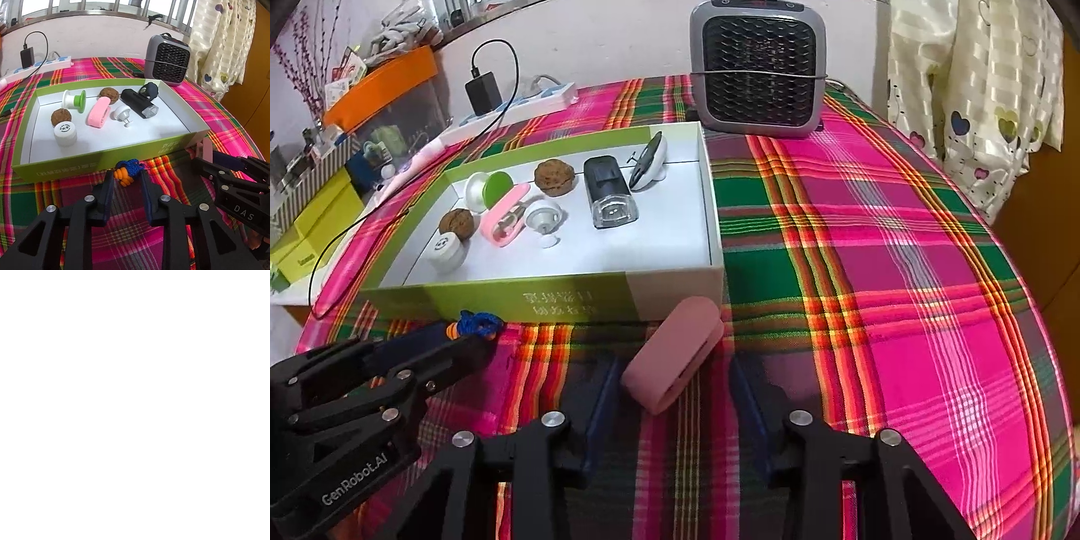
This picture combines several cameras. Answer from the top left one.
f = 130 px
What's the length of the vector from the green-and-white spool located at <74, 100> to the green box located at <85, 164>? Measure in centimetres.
Around 10.2 centimetres.
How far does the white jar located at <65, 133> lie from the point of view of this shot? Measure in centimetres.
Around 12.5 centimetres.
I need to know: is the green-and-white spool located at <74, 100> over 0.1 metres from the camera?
Yes.
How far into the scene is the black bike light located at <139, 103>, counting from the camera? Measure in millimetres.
Around 193 millimetres.
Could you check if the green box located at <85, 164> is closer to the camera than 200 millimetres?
Yes.
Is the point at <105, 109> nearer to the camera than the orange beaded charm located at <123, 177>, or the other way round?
The orange beaded charm located at <123, 177>.
